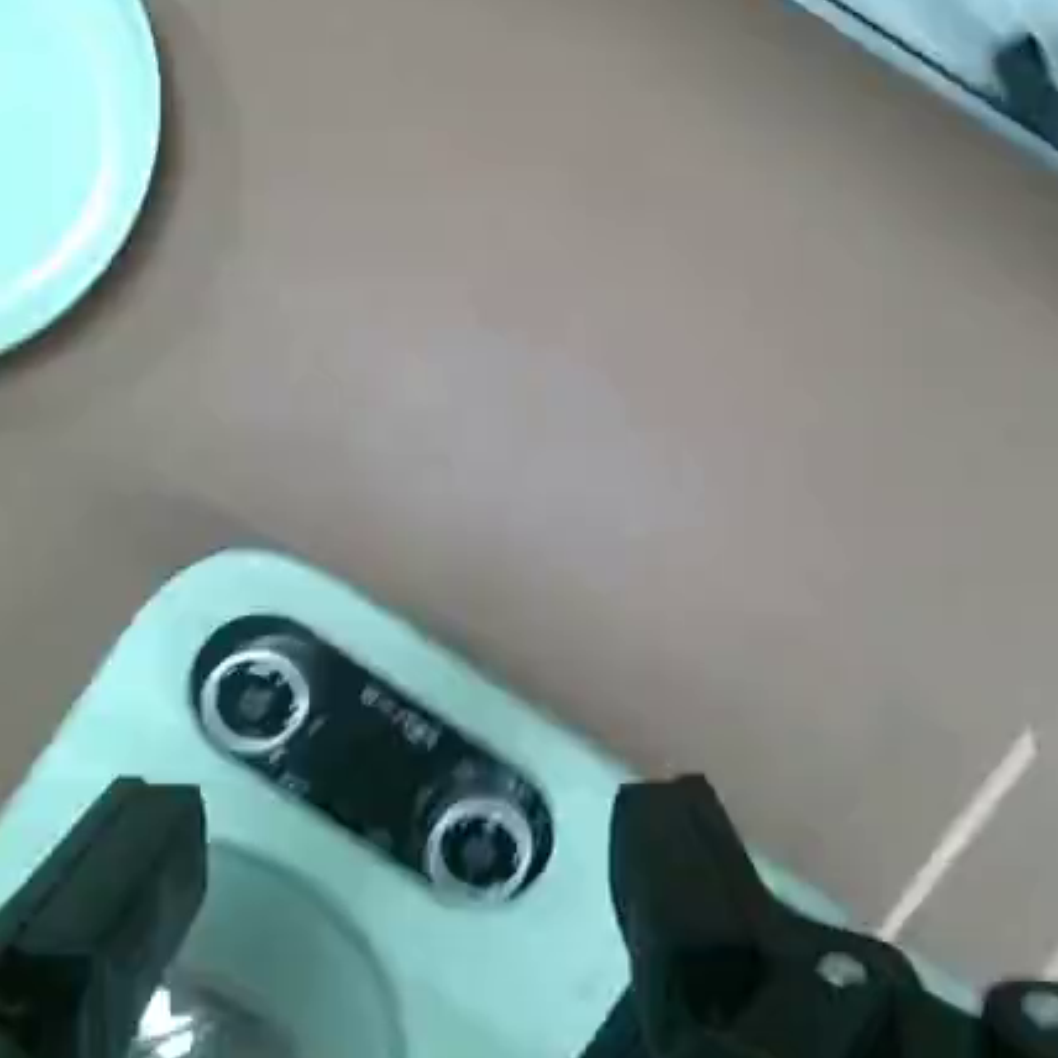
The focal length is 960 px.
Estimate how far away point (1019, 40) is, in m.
0.354
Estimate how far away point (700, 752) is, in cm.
37.5
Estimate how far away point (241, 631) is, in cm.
31.5
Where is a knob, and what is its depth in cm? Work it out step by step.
Position in the image: (255, 698)
Edge pixels: (202, 713), (307, 685)
Span in pixels = √((307 − 202)² + (713 − 685)²) = 109 px
Physical span ≈ 3.3 cm
Distance = focal length × physical span ÷ span in pixels = 960 × 3.3 ÷ 109 = 29.1 cm
